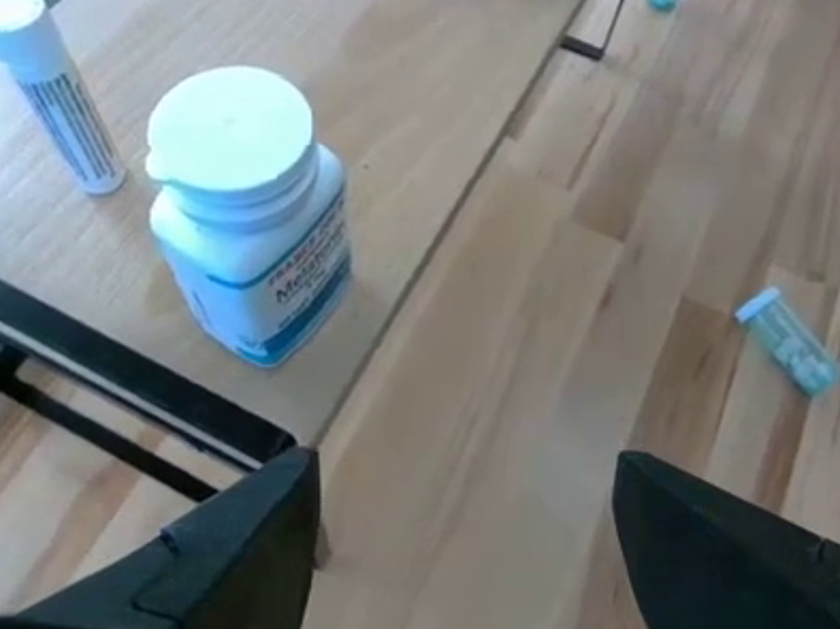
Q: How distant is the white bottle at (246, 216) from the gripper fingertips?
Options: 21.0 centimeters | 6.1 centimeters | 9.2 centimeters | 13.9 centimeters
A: 9.2 centimeters
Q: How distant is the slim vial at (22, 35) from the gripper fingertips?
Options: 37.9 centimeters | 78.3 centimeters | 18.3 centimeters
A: 18.3 centimeters
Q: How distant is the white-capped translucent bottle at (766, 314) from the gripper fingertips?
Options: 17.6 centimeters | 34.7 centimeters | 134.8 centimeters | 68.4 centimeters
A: 34.7 centimeters
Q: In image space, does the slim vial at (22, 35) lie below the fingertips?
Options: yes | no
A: no
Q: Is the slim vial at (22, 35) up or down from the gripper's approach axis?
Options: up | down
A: up
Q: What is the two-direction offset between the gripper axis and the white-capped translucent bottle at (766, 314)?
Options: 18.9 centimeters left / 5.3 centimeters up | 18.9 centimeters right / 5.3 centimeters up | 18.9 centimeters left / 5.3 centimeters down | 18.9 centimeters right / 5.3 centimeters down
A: 18.9 centimeters right / 5.3 centimeters down
